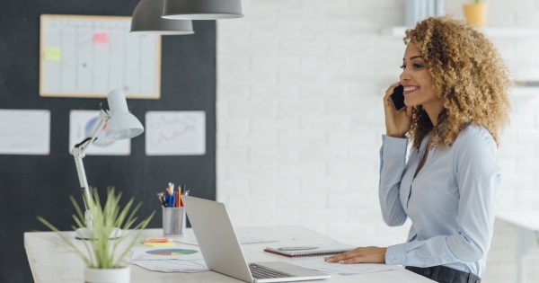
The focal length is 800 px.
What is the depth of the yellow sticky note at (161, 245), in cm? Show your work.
Opposite edges: (143, 245), (176, 245)
Actual span ≈ 10.7 cm
Apparent span = 176 − 143 = 33 px
Distance = focal length × actual span / apparent span = 800 × 10.7 / 33 = 259.4 cm
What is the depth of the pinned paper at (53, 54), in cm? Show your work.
Opposite edges: (43, 54), (60, 54)
Actual span ≈ 8.7 cm
Apparent span = 60 − 43 = 17 px
Distance = focal length × actual span / apparent span = 800 × 8.7 / 17 = 409.4 cm
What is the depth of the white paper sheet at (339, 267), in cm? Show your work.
Opposite edges: (292, 259), (390, 270)
Actual span ≈ 27.4 cm
Apparent span = √((390 − 292)² + (270 − 259)²) = 99 px
Distance = focal length × actual span / apparent span = 800 × 27.4 / 99 = 221.4 cm
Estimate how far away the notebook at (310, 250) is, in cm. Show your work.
Opposite edges: (264, 248), (355, 248)
Actual span ≈ 28.3 cm
Apparent span = 355 − 264 = 91 px
Distance = focal length × actual span / apparent span = 800 × 28.3 / 91 = 248.8 cm
